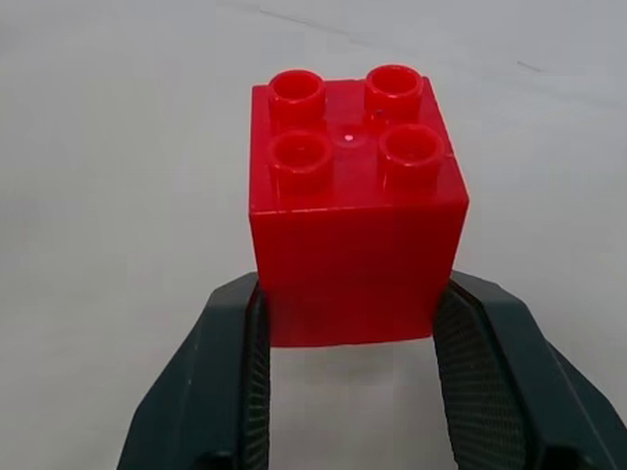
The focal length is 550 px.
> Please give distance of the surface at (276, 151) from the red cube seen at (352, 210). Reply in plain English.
Close to 1.4 cm.
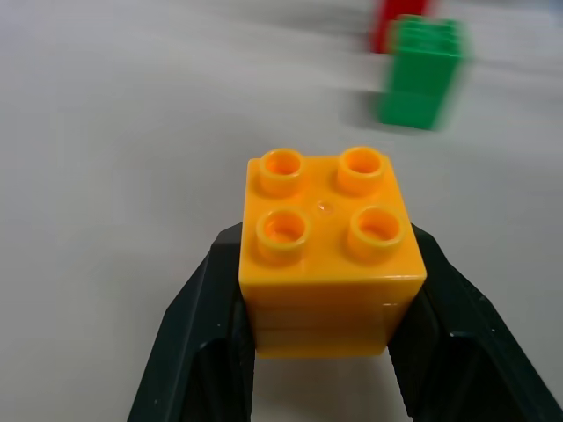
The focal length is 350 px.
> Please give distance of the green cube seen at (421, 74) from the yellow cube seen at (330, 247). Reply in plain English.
Close to 12.2 cm.
